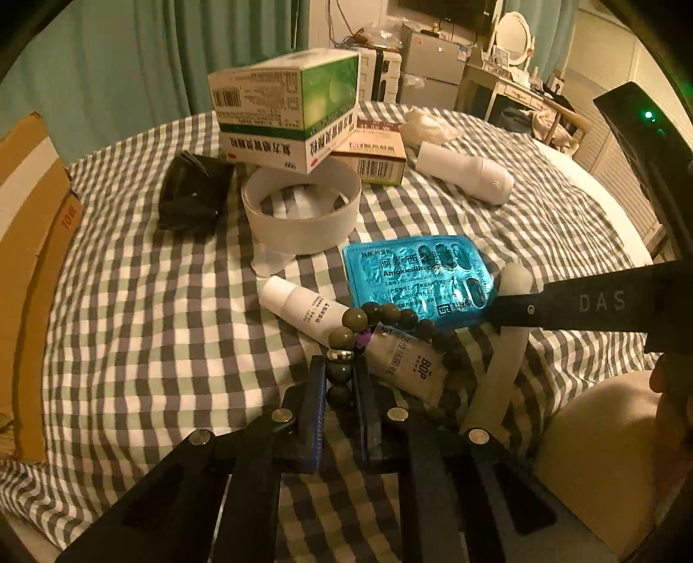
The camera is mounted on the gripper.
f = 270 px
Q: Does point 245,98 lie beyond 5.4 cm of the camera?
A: Yep.
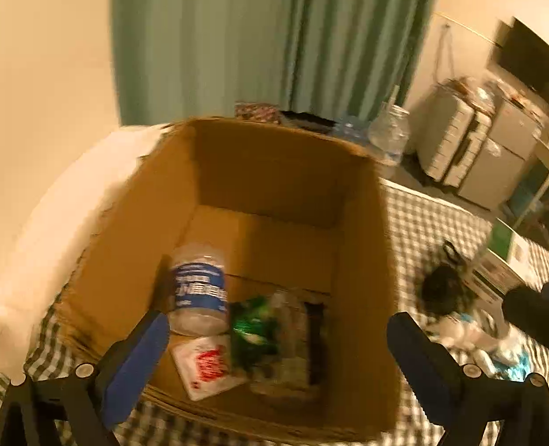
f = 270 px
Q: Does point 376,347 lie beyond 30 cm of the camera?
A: Nope.
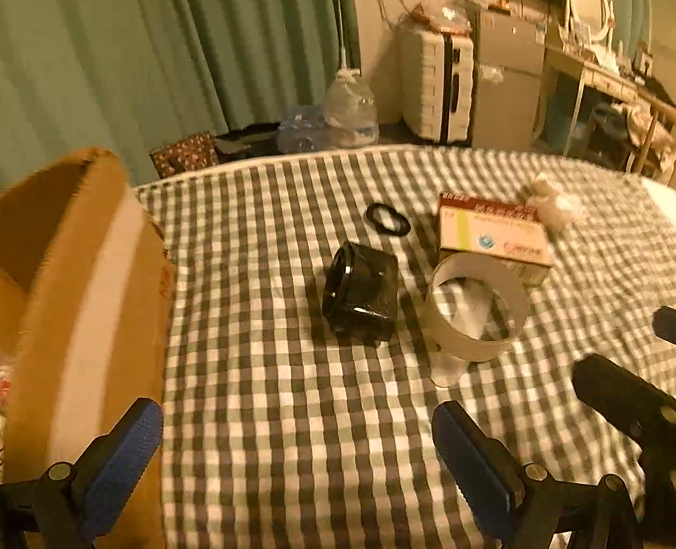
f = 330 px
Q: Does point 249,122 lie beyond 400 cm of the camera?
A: Nope.
